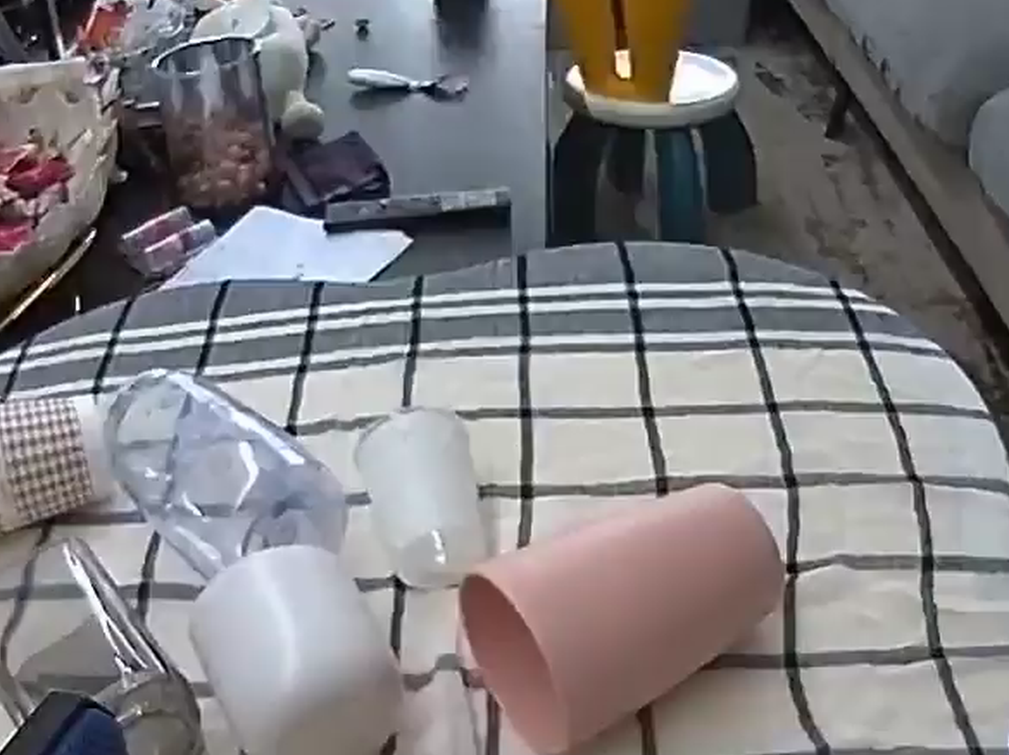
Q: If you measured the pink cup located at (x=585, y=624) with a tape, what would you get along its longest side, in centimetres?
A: 12.1 cm
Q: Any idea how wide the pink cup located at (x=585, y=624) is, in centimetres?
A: 6.6 cm
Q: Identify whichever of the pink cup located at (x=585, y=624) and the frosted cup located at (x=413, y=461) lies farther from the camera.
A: the frosted cup
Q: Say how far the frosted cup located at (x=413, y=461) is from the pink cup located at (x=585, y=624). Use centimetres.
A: 13.1 cm
